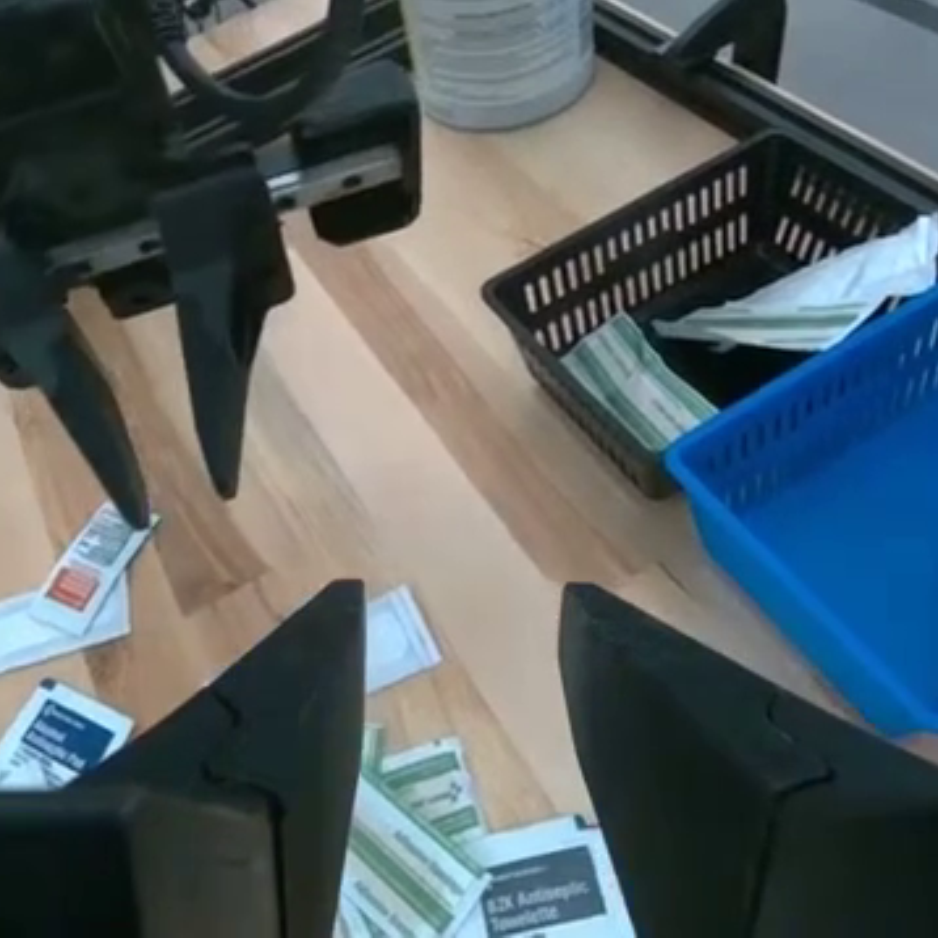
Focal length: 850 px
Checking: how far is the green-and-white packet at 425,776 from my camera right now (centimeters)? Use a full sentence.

The camera is separated from the green-and-white packet at 425,776 by 29.0 cm.

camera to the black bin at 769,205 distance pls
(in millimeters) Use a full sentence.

The black bin at 769,205 sits 377 mm from the camera.

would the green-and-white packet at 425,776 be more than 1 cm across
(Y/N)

Y.

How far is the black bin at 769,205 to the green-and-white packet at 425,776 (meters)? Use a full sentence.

The Euclidean distance from the black bin at 769,205 to the green-and-white packet at 425,776 measures 0.286 m.

